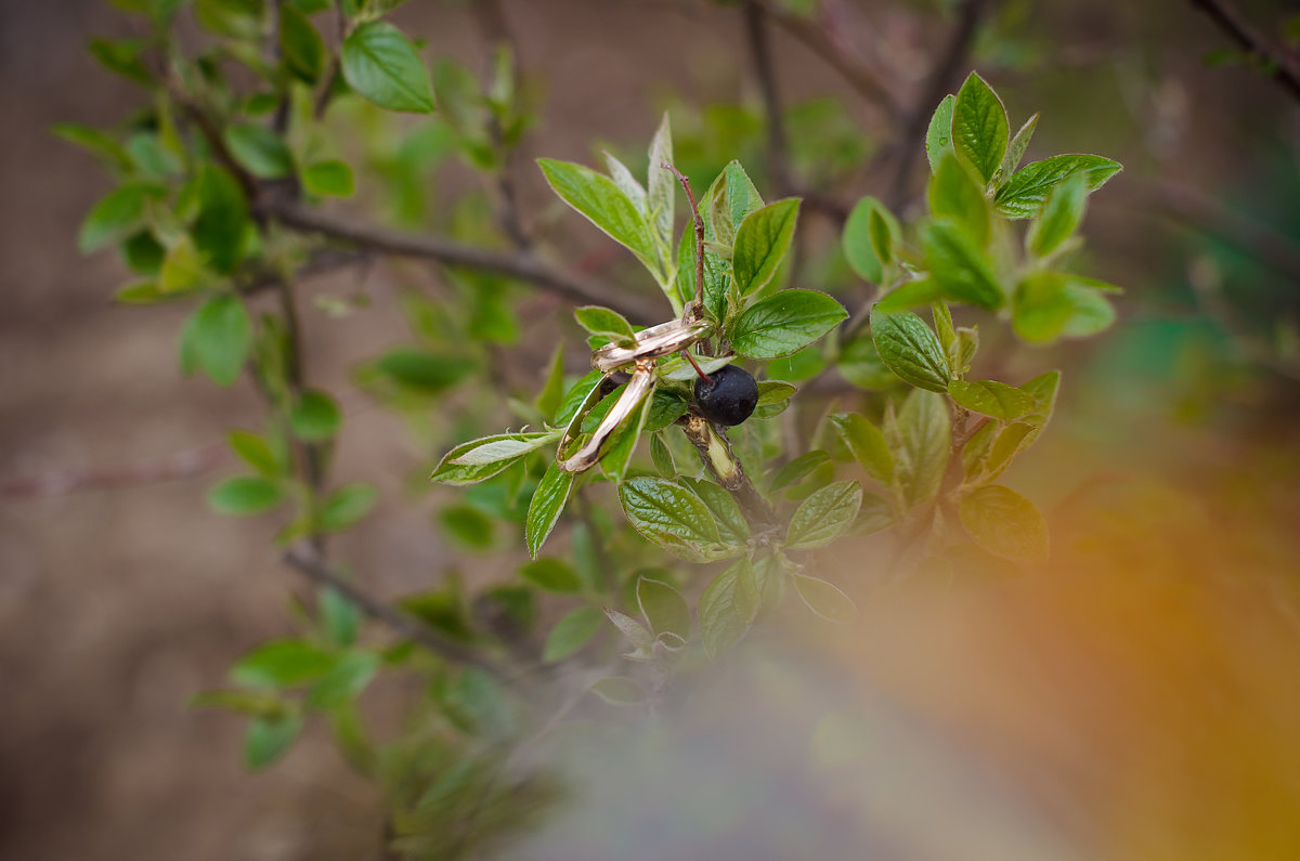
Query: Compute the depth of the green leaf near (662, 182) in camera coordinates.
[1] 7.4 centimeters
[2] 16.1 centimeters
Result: [2] 16.1 centimeters
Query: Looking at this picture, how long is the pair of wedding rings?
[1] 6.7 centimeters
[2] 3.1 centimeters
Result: [2] 3.1 centimeters
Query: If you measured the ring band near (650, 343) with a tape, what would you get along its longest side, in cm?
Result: 1.9 centimeters
